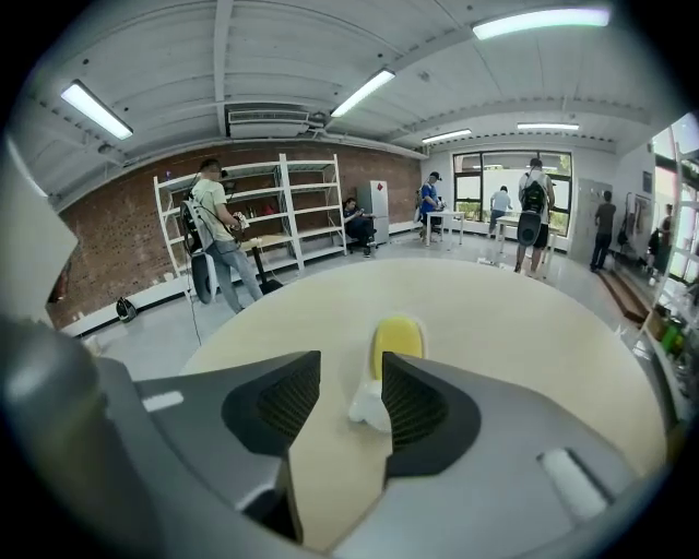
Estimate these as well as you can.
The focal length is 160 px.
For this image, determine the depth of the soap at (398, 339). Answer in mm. 210 mm.
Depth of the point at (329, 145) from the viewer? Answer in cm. 329.0 cm.
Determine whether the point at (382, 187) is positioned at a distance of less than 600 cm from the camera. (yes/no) Yes.
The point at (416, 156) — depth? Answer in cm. 466.9 cm.
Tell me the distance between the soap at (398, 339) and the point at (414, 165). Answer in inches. 256.5 in.
